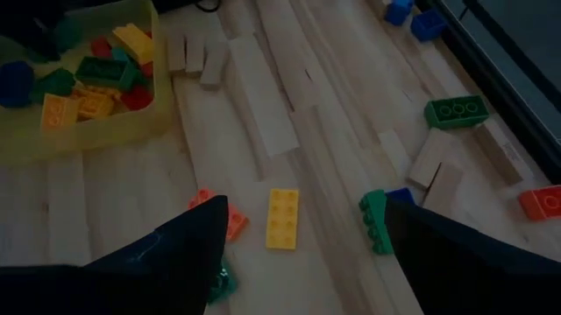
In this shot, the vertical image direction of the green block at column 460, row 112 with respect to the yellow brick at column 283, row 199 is up.
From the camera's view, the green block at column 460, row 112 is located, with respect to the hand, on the right.
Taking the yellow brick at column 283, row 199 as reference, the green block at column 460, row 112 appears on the right side in the photo.
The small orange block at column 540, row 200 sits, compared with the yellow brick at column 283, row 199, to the right in the photo.
